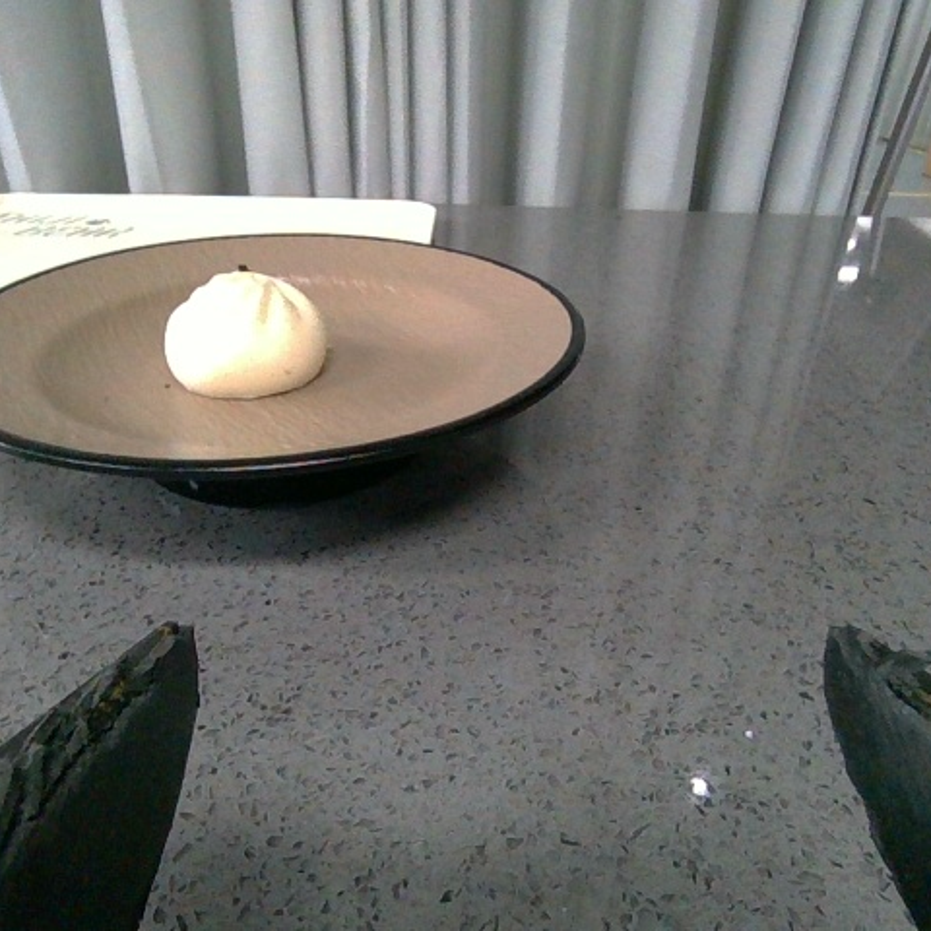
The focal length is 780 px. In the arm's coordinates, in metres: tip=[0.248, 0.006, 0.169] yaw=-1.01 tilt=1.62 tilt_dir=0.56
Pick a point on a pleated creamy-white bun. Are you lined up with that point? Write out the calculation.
Pleated creamy-white bun: at (247, 338)
Where the gripper would land if lowered vertically: below the picture
Error right in the picture ≈ -0.073 m
Error up in the picture ≈ 0.178 m
Picture right, in the arm's axes = (cos(yaw), sin(yaw)) = (cos(-1.01), sin(-1.01)) = (0.532, -0.847)
Picture up, in the arm's axes = (-sin(yaw), cos(yaw)) = (0.847, 0.532)
Move = error right × picture right + error up × picture up = -0.073 × (0.532, -0.847) + 0.178 × (0.847, 0.532) = (0.112, 0.157) m
New position = tip + move = (0.248, 0.006) + (0.112, 0.157) = (0.360, 0.163) m
Length of the move = √(0.112² + 0.157²) = 0.193 m
Lined up (within 0.02 m)? 0.193 ≥ 0.02, so no
